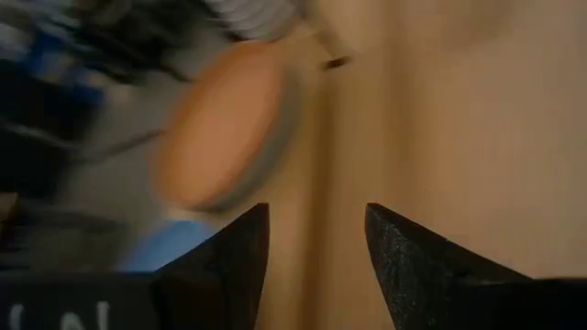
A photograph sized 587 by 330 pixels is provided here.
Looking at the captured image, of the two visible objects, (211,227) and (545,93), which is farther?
(211,227)

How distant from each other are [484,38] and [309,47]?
0.481 ft

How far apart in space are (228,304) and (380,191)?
7.49 inches

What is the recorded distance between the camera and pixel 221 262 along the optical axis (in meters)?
0.06

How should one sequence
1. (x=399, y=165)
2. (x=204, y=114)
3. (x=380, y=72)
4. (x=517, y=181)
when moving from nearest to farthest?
(x=517, y=181), (x=399, y=165), (x=380, y=72), (x=204, y=114)

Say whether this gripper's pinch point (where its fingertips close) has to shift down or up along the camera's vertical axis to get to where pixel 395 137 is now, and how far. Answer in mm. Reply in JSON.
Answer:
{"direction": "up", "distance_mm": 44}

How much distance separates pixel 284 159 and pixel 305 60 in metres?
0.10

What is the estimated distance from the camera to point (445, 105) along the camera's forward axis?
0.23 meters

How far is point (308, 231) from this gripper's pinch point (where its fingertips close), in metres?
0.11

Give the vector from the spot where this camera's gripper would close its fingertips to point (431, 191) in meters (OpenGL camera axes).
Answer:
(0.086, 0.003, -0.099)

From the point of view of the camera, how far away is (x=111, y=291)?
3.4 cm

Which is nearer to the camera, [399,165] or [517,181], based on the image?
[517,181]

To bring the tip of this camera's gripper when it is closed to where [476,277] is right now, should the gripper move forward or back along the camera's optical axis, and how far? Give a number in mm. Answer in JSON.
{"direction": "back", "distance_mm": 52}

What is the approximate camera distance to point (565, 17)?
197 millimetres

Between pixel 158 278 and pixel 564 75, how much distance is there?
9.77 inches

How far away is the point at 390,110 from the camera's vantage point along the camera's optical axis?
256mm

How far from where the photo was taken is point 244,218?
0.299 ft

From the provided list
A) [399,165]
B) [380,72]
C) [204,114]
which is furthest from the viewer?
[204,114]

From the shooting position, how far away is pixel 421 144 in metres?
0.23

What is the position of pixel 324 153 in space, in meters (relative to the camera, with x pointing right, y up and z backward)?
(0.027, 0.014, -0.284)

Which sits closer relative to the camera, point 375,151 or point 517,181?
point 517,181

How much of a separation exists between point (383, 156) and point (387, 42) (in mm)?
122

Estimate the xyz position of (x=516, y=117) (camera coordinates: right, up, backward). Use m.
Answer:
(0.145, 0.033, -0.192)

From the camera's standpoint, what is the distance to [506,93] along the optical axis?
201 millimetres

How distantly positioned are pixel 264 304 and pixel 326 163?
0.434ft

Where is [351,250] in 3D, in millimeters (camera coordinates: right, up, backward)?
(43, -64, -229)

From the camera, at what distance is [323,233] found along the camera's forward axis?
0.25m
